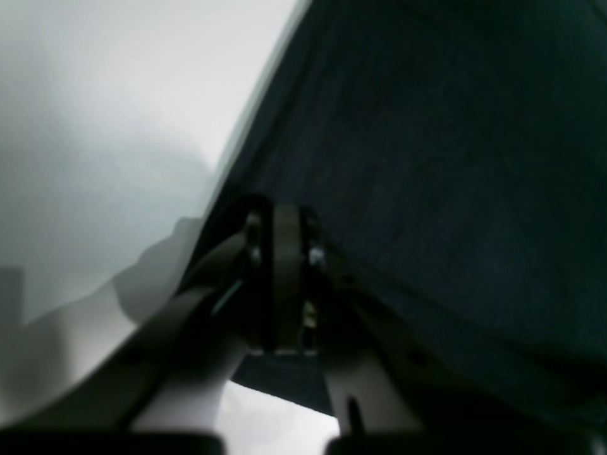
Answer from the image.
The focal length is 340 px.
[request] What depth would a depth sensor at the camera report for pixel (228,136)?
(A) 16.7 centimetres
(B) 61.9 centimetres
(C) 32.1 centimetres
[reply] A
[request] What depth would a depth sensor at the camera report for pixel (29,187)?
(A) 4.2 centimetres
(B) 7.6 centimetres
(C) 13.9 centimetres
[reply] C
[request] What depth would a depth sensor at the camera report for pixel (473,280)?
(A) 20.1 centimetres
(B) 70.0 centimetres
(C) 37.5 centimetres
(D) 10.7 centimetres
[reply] A
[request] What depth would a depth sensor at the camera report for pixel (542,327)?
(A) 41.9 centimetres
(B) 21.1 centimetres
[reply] B
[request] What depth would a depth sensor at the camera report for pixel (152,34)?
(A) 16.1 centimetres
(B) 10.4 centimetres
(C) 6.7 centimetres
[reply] A
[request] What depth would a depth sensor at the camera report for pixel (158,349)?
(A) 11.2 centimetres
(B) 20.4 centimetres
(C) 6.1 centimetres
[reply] C
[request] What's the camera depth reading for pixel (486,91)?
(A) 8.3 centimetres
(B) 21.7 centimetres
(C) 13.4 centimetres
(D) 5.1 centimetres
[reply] B
